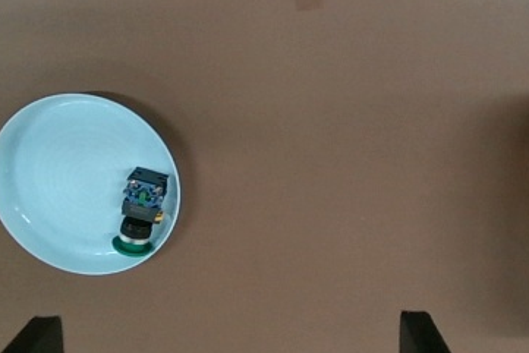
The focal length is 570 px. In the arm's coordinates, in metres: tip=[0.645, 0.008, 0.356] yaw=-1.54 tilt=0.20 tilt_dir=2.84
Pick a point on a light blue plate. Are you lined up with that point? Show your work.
Light blue plate: at (63, 157)
Going straight down, the gripper lands at: (285, 68)
Gap right in the image: about -0.215 m
Gap up in the image: about -0.085 m
Image right, in the arm's axes = (cos(yaw), sin(yaw)) = (cos(-1.54), sin(-1.54)) = (0.031, -1.000)
Image up, in the arm's axes = (-sin(yaw), cos(yaw)) = (1.000, 0.031)
Move = gap right * image right + gap up * image up = -0.215 * (0.031, -1.000) + (-0.085) * (1.000, 0.031) = (-0.092, 0.212) m
Target = tip + move = (0.645, 0.008) + (-0.092, 0.212) = (0.553, 0.220) m
Distance to move = sqrt((-0.092)^2 + 0.212^2) = 0.231 m
Lined up (within 0.02 m)? 0.231 >= 0.02, so no
